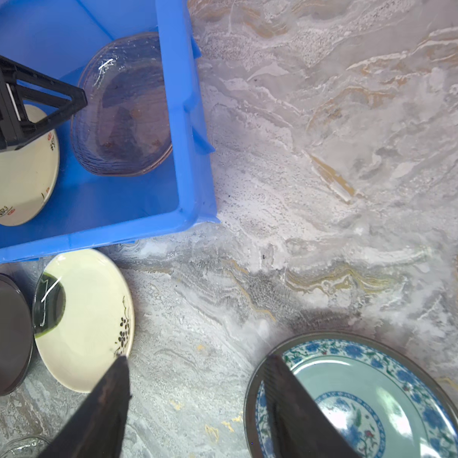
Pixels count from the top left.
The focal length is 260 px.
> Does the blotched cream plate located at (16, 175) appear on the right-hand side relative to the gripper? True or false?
False
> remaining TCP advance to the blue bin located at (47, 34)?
27.8 centimetres
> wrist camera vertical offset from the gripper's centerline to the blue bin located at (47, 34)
Up: 13.7 centimetres
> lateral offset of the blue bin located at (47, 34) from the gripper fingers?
Left: 16.5 centimetres
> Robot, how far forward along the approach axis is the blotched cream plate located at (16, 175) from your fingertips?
28.6 centimetres
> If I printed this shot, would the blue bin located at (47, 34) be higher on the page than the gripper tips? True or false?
True
